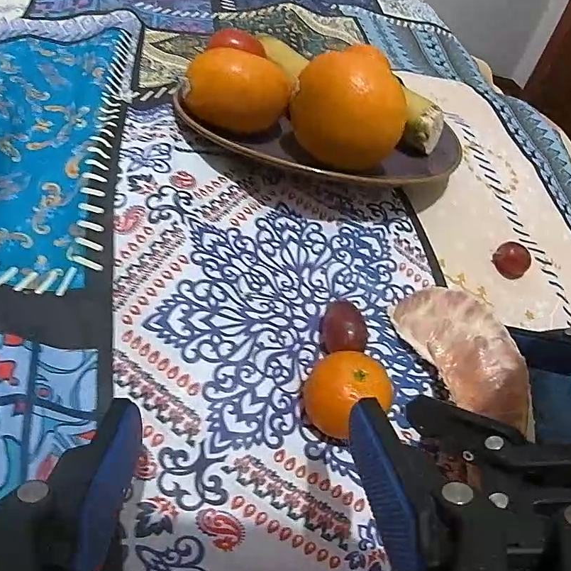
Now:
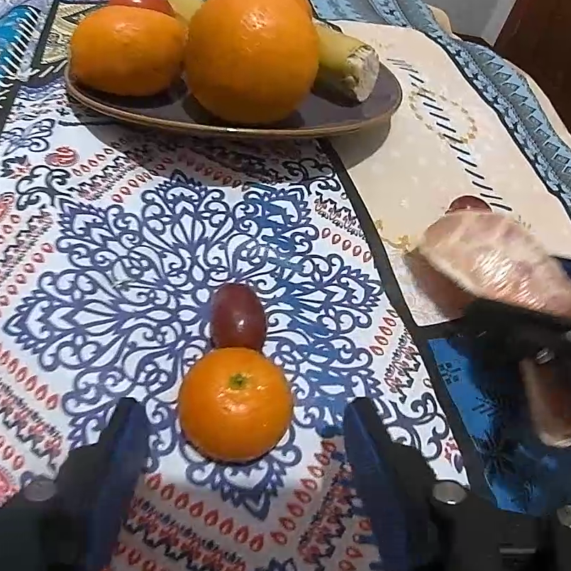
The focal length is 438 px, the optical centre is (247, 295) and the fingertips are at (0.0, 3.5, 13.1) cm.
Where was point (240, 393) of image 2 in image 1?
[363, 384]
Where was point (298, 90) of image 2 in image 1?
[388, 147]
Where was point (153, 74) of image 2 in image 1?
[263, 116]
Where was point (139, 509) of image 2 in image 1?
[267, 478]
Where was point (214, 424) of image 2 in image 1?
[340, 408]
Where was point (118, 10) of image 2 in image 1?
[228, 52]
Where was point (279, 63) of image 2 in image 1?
[378, 124]
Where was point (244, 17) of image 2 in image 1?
[352, 80]
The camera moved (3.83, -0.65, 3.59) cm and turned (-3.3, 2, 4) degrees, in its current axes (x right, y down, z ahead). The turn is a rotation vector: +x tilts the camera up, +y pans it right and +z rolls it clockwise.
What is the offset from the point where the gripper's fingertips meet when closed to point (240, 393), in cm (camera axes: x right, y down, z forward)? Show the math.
Same point in image 1: (363, 384)
Lens distortion: small
Without the rotation = (363, 384) rotated by (3.3, -2, -4) degrees = (351, 350)
Disparity in x = 351 − 240 = 111 px
Pixels from centre = 351 − 247 = 104 px
Depth = (focal length × move right − pixels from centre × move ahead) / disparity = (438 × 3.83 − 104 × 3.59) / 111 = (1677.54 − 373.36) / 111 = 1304.18 / 111 = 11.7 cm
Right of the camera = (x − centre x) × depth / focal length = (240 − 247) × 11.7 / 438 = -0.2 cm
Down from the camera = (y − centre y) × depth / focal length = (393 − 295) × 11.7 / 438 = 2.6 cm
From the fingertips = (right, down, depth) − fingertips = (-0.2, 2.6, 11.7) − (0.0, 3.5, 13.1) = (-0.2, -0.9, -1.4) cm
Would closing now pinch that exact spot? maybe
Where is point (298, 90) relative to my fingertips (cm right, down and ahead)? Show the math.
Same point in image 1: (388, 147)
Lens distortion: too large to triangulate
Depth by eye ≈ 17.1 cm
Right of the camera ≈ 2.2 cm
Down from the camera ≈ -8.7 cm
From the fingertips = (right, down, depth) − fingertips = (2.2, -8.7, 17.1) − (0.0, 3.5, 13.1) = (2.2, -12.2, 4.0) cm
Would closing now pinch that exact spot? no
